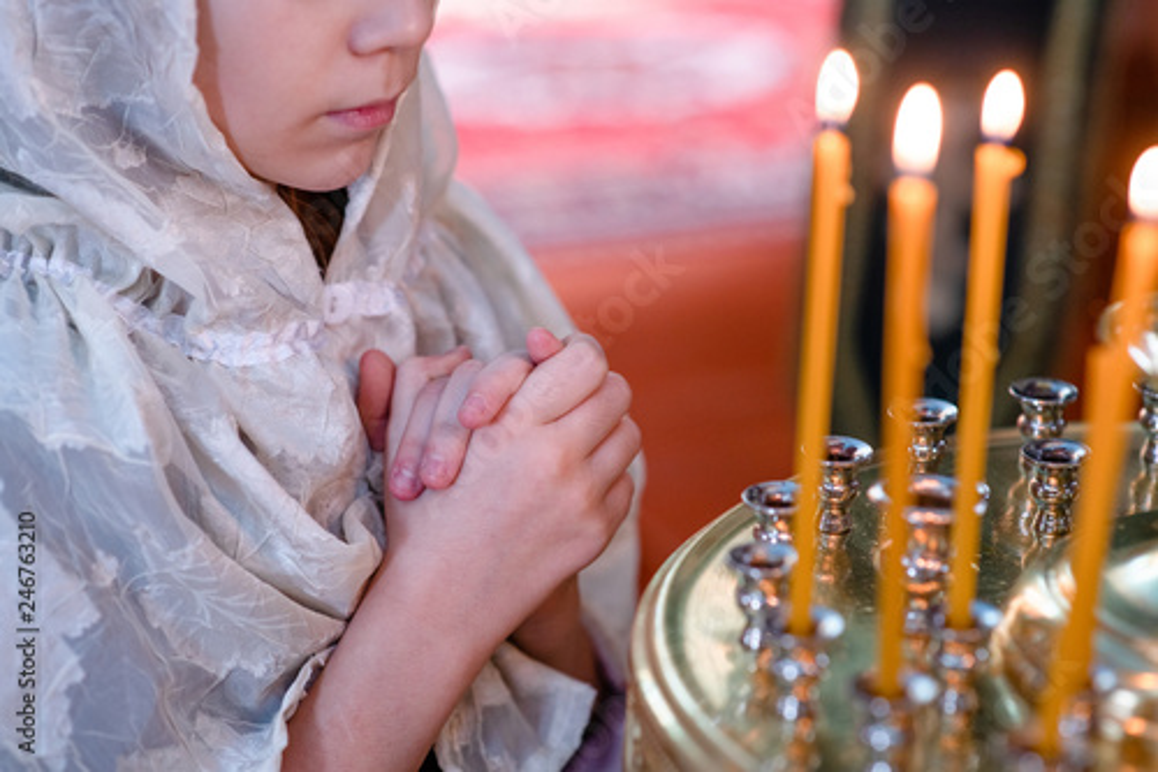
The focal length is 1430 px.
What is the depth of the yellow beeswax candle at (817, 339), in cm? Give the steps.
Edge pixels: (840, 47), (803, 634)
Actual span ≈ 20.2 cm
Span in pixels = √((840 − 803)² + (634 − 47)²) = 588 px
Depth = focal length × actual span / span in pixels = 1430 × 20.2 / 588 = 49.1 cm
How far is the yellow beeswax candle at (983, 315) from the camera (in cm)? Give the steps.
Edge pixels: (1007, 68), (962, 629)
Actual span ≈ 19.4 cm
Span in pixels = √((1007 − 962)² + (629 − 68)²) = 563 px
Depth = focal length × actual span / span in pixels = 1430 × 19.4 / 563 = 49.3 cm
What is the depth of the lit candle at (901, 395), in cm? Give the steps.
Edge pixels: (921, 82), (878, 685)
Actual span ≈ 20.7 cm
Span in pixels = √((921 − 878)² + (685 − 82)²) = 605 px
Depth = focal length × actual span / span in pixels = 1430 × 20.7 / 605 = 48.9 cm
